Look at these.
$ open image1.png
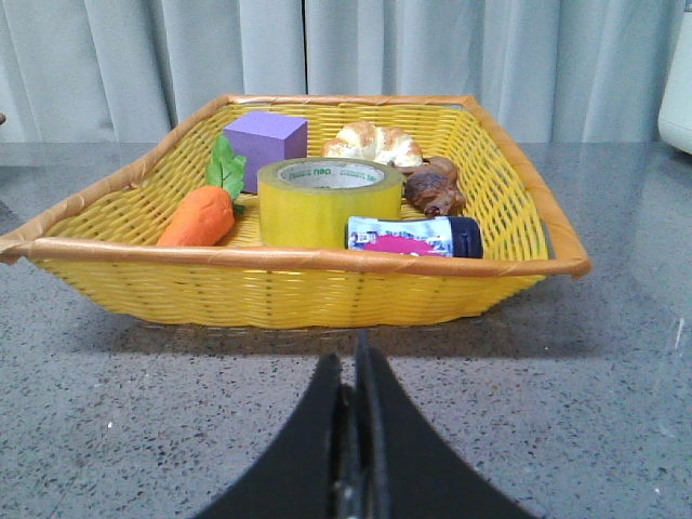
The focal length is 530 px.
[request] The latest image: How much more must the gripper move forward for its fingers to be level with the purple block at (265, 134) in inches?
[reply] About 14.8in
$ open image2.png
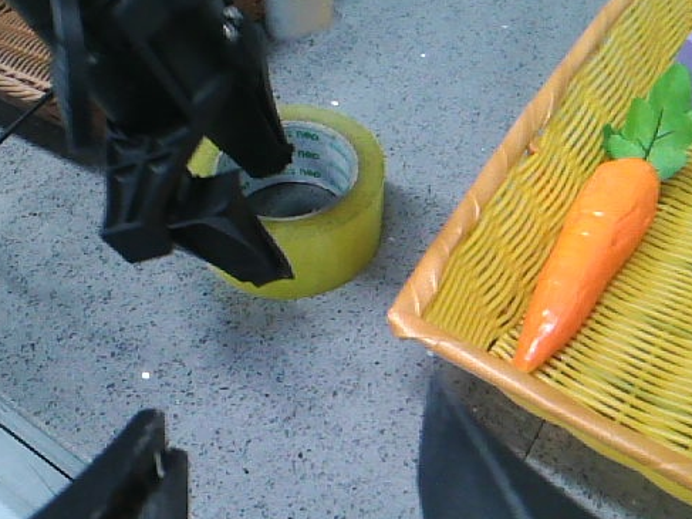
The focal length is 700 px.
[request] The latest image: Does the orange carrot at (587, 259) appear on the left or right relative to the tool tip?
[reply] Right
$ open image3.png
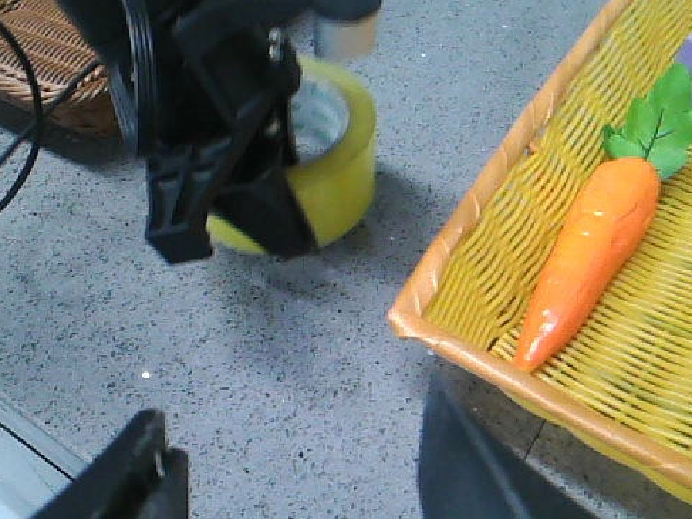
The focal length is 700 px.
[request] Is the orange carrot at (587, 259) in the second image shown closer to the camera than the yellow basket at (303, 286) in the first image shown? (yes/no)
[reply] No
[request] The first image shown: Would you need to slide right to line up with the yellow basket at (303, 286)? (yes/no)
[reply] No
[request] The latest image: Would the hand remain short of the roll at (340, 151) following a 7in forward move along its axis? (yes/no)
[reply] Yes
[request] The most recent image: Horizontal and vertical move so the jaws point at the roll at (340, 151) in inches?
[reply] 0.9in to the right and 0.0in up
